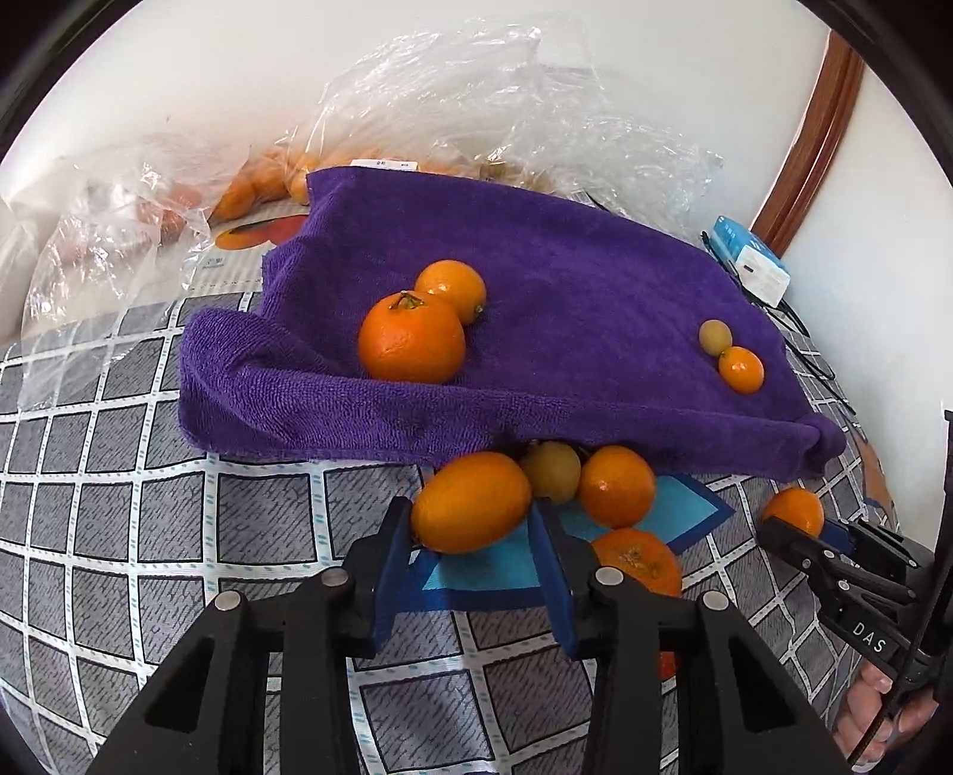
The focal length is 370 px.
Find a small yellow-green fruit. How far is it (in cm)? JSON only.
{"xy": [551, 471], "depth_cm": 12.7}
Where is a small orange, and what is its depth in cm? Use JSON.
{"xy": [740, 370], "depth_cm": 19.2}
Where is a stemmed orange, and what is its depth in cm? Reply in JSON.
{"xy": [411, 337], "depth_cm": 12.8}
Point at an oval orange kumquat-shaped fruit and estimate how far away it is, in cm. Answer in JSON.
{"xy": [471, 502], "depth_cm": 10.6}
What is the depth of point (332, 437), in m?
0.119
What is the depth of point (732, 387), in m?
0.200
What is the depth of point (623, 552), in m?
0.106
